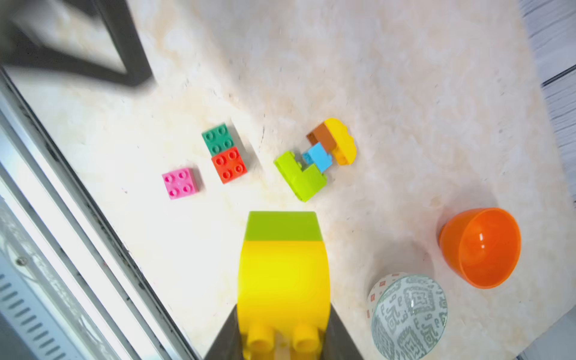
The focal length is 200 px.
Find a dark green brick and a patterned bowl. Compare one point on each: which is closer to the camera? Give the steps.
Dark green brick: at (217, 138), depth ≈ 24.6 cm
Patterned bowl: at (411, 311), depth ≈ 30.7 cm
Comparison: 24.6 < 30.7
Closer to the camera: dark green brick
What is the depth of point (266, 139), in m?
0.275
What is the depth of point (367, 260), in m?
0.313
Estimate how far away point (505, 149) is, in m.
0.345
